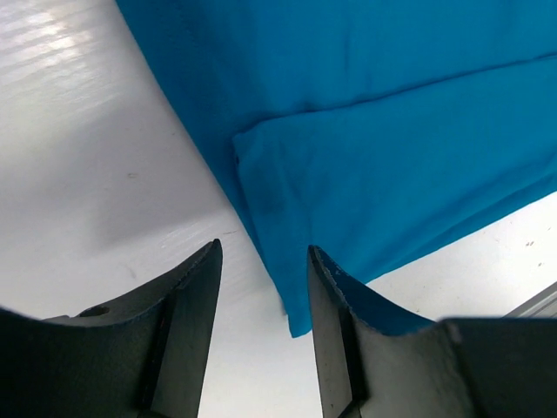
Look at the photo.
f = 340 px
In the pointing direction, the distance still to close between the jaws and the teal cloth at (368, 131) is 0.07 metres.
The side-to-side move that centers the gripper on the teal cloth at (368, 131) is 0.05 metres right.
